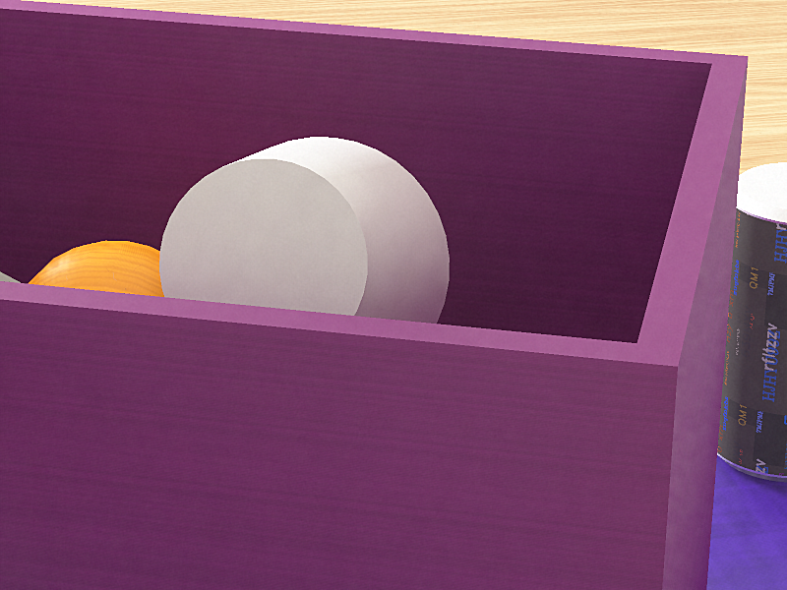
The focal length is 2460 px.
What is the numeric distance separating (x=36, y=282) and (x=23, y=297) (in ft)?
0.548

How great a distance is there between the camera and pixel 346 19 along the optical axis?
4554 millimetres

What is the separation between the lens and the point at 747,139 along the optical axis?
398.9 cm

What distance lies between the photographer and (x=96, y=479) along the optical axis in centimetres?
66.5

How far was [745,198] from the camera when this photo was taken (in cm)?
100.1

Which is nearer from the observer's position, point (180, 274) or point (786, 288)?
point (180, 274)

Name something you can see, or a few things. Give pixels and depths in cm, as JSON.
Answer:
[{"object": "cup", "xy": [310, 235], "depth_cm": 69.9}]

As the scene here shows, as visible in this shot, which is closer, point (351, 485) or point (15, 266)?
point (351, 485)

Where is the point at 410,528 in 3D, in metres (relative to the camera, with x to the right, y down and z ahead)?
(0.005, 0.062, 0.652)

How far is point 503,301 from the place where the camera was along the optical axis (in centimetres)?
89.4

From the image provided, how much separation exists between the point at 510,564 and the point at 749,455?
1.310ft

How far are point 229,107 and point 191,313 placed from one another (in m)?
0.253

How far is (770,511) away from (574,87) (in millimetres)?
241

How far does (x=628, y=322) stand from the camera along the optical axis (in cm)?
88.8

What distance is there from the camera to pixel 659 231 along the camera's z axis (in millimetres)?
872

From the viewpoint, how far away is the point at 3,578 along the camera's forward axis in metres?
0.684

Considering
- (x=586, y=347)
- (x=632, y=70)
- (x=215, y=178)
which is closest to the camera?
(x=586, y=347)

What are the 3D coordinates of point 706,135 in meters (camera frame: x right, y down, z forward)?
(0.099, -0.050, 0.777)
